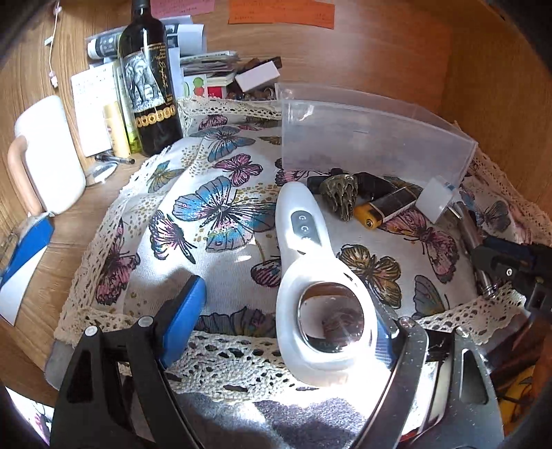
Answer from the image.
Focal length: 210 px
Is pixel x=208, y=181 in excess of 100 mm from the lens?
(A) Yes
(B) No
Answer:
A
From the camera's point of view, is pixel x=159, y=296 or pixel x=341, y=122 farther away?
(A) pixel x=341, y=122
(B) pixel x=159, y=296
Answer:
A
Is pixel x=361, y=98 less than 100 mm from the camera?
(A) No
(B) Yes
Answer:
A
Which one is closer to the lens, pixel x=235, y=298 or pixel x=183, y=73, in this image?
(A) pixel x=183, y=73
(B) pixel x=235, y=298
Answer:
B
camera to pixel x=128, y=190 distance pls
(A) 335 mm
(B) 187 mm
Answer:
B
